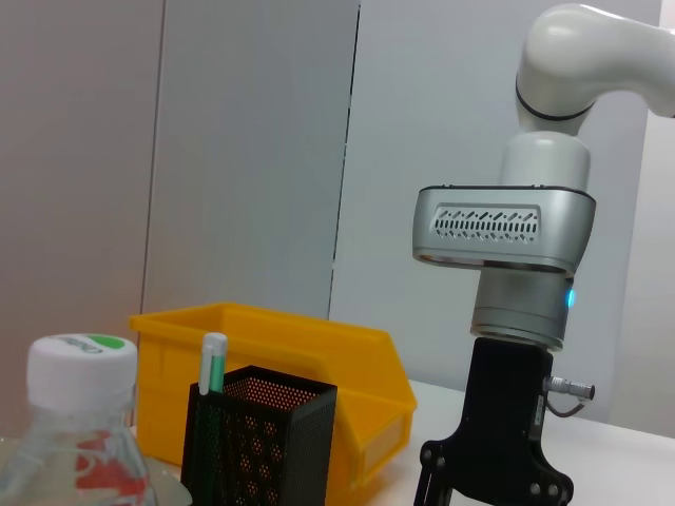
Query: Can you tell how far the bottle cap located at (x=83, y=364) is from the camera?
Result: 18.9 centimeters
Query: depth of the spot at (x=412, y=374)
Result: 92.6 centimeters
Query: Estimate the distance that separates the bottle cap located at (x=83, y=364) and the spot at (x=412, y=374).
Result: 77.4 centimeters
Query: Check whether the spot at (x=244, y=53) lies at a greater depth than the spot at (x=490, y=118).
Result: nope
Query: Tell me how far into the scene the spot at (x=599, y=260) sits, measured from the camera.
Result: 83.2 centimeters
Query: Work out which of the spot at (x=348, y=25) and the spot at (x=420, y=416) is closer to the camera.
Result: the spot at (x=420, y=416)
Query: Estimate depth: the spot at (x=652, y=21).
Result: 80.2 centimeters
